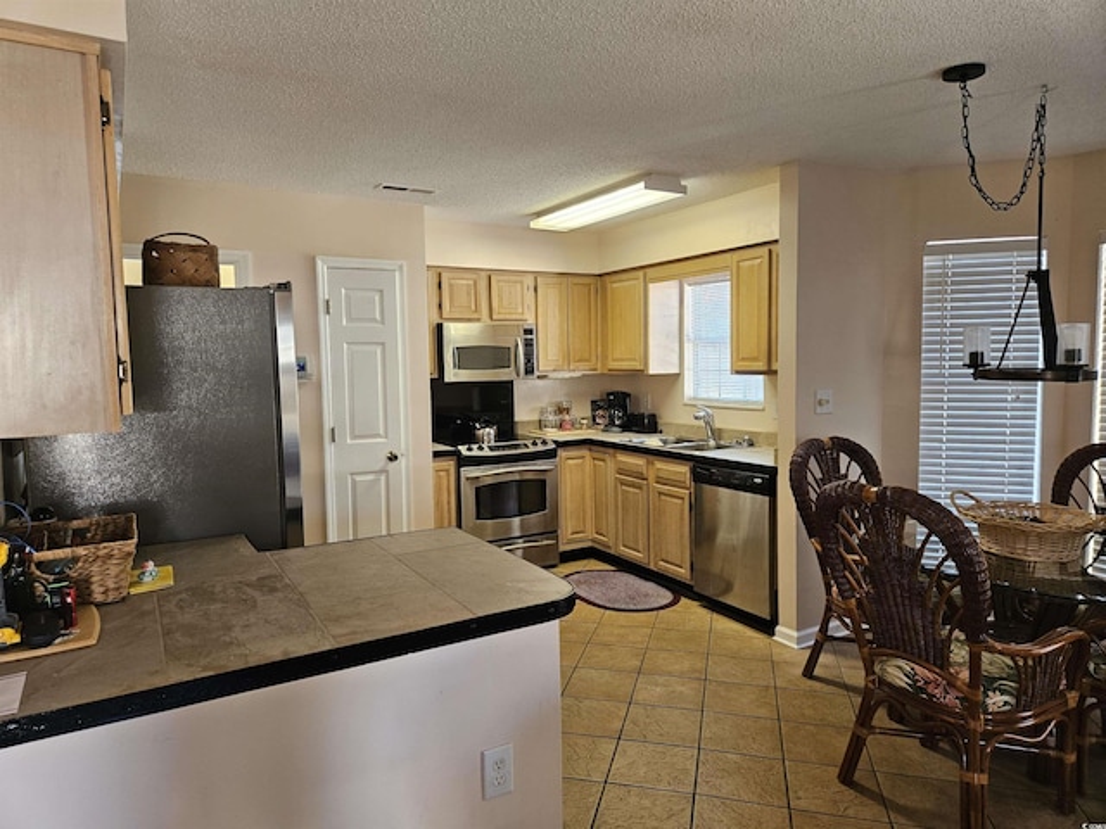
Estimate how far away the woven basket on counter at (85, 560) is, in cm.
164.4
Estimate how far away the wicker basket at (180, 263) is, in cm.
230.1
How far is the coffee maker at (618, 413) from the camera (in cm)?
567.6
